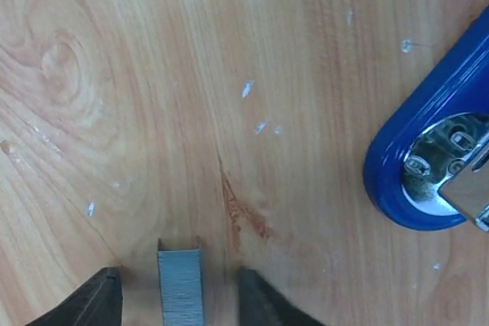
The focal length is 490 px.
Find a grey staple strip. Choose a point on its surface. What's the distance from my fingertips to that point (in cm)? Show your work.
Where the fingertips would meet: at (159, 279), depth ≈ 14.9 cm
Grey staple strip: at (179, 262), depth ≈ 14.3 cm
Ahead = object depth - fingertip depth = 14.3 - 14.9 = -0.6 cm
Right of the fingertips ≈ 0.6 cm
Down from the fingertips ≈ -0.5 cm
Straight-line distance = √(ahead² + right² + down²) = √((-0.6)² + 0.6² + (-0.5)²) = 1.0 cm
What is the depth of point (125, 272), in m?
0.15
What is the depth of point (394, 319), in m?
0.16
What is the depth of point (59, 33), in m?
0.12
